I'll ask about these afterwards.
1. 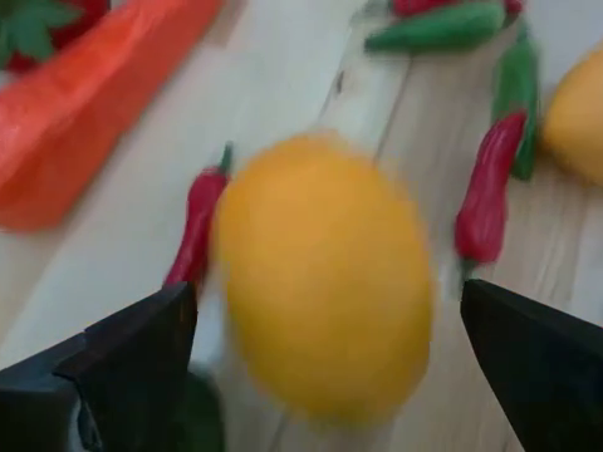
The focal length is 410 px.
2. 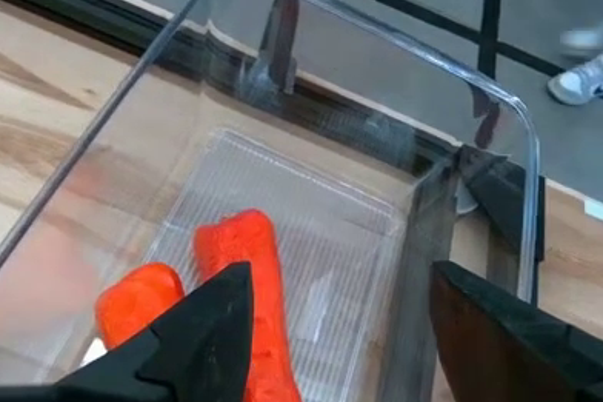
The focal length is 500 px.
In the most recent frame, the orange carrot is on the left.
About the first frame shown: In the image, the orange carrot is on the left.
